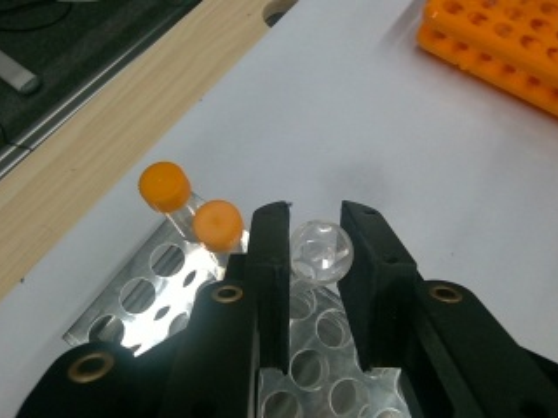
Would you say the ribbed orange cap seen at (x=164, y=187) is wider than 1 centimetre? Write 1 for yes and 0 for no. -> 1
Distance of the ribbed orange cap seen at (x=164, y=187) from the lens? -> Depth: 16.3 centimetres.
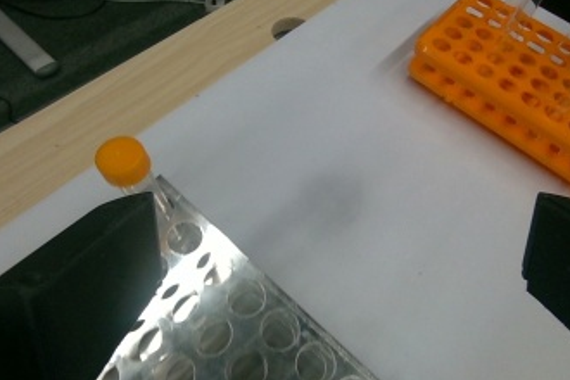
Distance of the wooden strip from the lens? -> Depth: 30.9 centimetres.
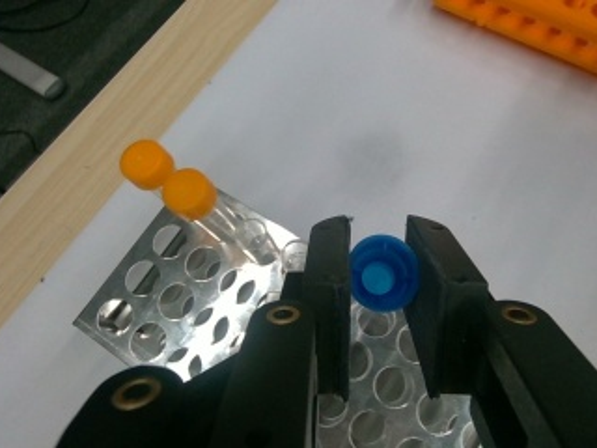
Distance of the orange cap seen at (x=146, y=161) from the lens? -> Depth: 17.7 centimetres.
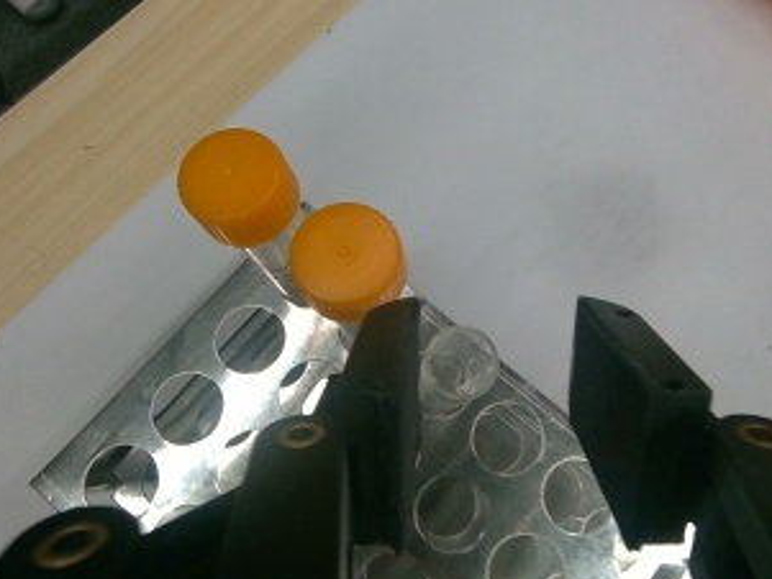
Distance of the ribbed orange cap seen at (x=237, y=178) from the lens? -> Depth: 10.3 centimetres.
